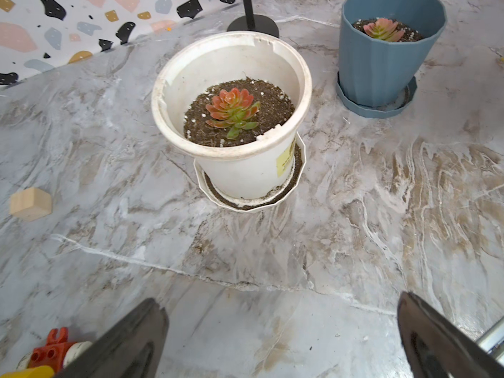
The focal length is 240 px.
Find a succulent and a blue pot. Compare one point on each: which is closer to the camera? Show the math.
Succulent: pixel (232, 107), depth ≈ 27.1 cm
Blue pot: pixel (379, 66), depth ≈ 32.0 cm
Depths: 27.1 < 32.0
Closer: succulent
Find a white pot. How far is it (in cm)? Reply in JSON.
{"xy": [248, 168], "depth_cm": 25.9}
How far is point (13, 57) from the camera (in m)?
0.455
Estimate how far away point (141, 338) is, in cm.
7.8
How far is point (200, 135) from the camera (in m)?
0.280
